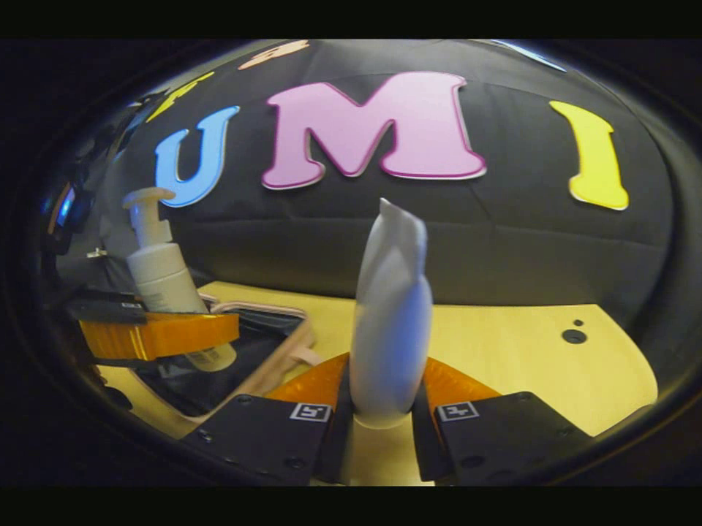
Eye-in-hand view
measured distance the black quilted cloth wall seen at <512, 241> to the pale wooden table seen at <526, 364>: 24.8 cm
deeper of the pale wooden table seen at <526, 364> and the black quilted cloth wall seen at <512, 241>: the black quilted cloth wall
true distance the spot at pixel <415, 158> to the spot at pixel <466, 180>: 8.8 cm
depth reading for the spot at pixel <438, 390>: 8.1 cm
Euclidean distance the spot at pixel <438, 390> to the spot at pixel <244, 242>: 50.7 cm
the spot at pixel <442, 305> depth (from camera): 43.8 cm
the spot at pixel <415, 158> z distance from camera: 29.1 cm
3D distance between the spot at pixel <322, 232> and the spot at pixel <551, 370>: 49.7 cm
